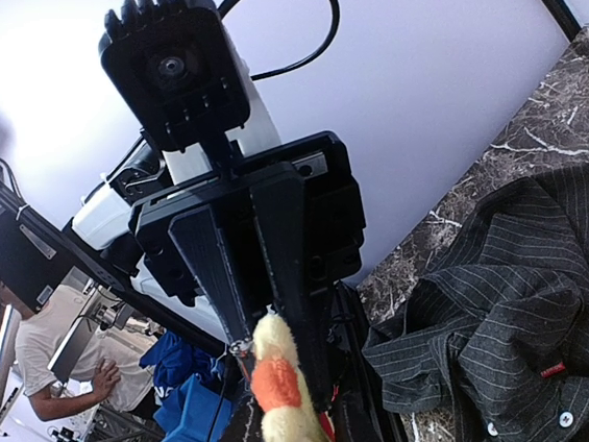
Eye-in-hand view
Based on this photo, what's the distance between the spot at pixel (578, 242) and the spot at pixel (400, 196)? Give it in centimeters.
36.2
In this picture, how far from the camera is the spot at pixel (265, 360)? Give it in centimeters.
8.5
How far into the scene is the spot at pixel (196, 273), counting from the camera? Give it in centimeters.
11.8
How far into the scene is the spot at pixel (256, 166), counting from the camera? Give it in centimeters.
15.4
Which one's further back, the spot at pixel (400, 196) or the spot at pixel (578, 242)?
spot at pixel (400, 196)
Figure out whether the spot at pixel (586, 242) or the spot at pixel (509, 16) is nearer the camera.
spot at pixel (586, 242)
